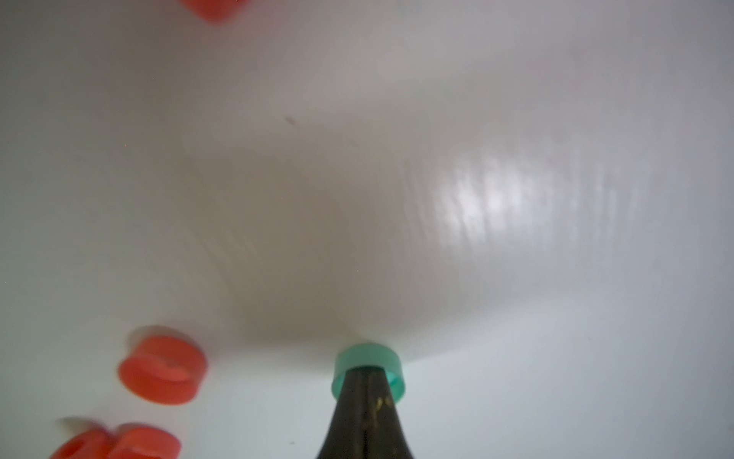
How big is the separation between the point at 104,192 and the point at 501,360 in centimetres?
13.3

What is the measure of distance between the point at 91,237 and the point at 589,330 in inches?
6.19

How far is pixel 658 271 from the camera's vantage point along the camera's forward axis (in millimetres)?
76

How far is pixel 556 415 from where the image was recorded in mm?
113

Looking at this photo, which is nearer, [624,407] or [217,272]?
[217,272]

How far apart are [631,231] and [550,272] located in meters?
0.022

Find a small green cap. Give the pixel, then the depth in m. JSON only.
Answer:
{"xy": [367, 355], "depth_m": 0.089}

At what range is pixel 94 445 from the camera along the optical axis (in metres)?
0.111

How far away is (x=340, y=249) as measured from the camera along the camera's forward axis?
0.073m

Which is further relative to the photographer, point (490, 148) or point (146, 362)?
point (146, 362)

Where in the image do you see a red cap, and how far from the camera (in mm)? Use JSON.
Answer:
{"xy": [163, 370], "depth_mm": 94}

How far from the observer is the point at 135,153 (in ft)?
0.200

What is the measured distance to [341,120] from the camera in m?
0.058

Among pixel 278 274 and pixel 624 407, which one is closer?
pixel 278 274

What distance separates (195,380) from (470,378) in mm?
103

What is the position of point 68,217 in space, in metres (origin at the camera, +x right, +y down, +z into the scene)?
(-0.080, -0.003, 0.068)

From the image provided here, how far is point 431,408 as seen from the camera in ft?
0.360

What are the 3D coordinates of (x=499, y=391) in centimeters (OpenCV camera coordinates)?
(5.5, 6.2, 10.4)

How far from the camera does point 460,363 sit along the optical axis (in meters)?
0.096
